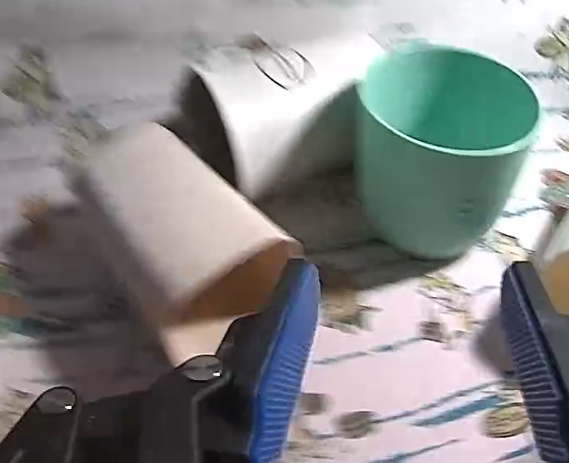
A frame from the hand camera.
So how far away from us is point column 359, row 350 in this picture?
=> approximately 23.8 centimeters
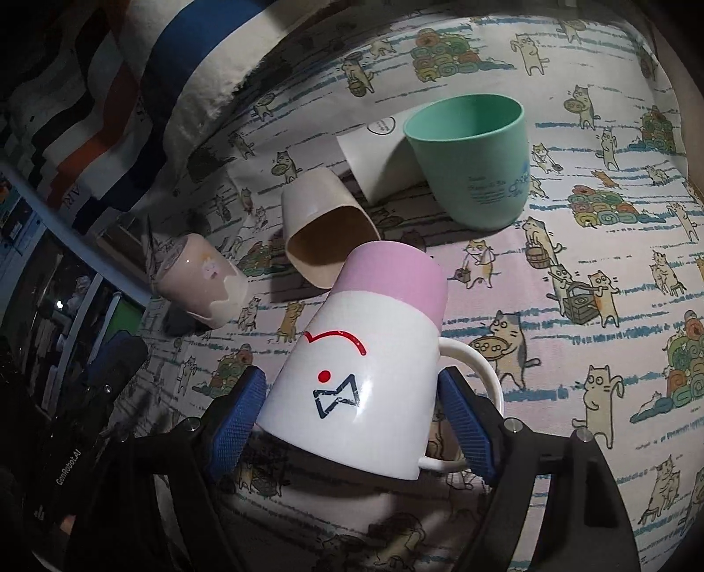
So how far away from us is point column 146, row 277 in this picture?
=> approximately 118.9 centimeters
